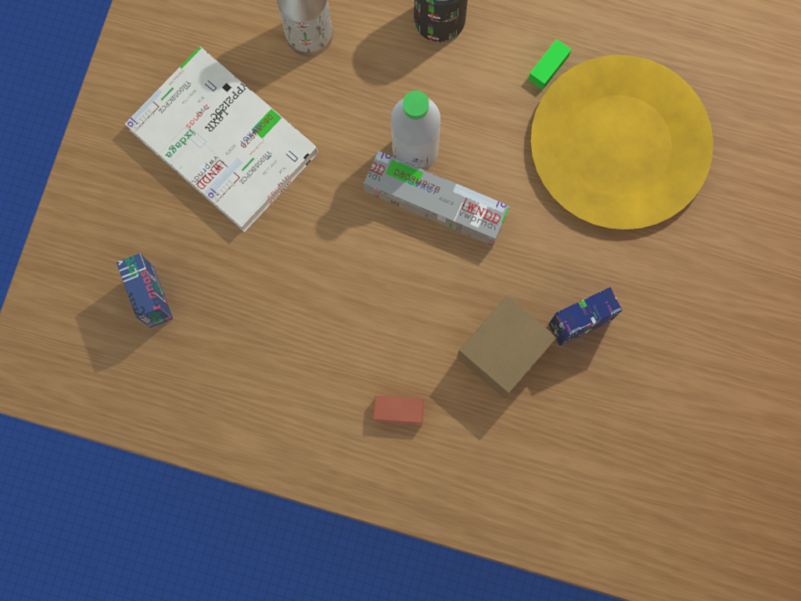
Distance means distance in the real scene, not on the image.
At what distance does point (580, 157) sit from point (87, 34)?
44.56 inches

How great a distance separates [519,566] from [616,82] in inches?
24.37

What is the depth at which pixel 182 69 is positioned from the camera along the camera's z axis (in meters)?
1.514

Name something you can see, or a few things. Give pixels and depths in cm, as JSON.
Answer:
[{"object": "book", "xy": [222, 138], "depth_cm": 149.7}, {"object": "plate", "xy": [622, 142], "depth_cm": 151.5}]

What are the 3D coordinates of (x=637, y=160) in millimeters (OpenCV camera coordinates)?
(301, -178, 1510)

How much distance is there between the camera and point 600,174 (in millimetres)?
1507

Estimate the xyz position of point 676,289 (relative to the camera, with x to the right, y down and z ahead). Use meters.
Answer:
(0.343, -0.013, 1.483)

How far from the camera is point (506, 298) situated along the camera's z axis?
55.79 inches

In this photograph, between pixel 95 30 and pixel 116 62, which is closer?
pixel 116 62

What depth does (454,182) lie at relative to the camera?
1470mm

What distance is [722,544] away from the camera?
1426 mm

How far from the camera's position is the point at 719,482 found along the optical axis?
56.68 inches

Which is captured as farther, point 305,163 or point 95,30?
point 95,30

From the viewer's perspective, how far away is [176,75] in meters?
1.513

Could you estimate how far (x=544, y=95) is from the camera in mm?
1512

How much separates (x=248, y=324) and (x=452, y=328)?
25.3 cm

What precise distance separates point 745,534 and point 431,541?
37.7 centimetres
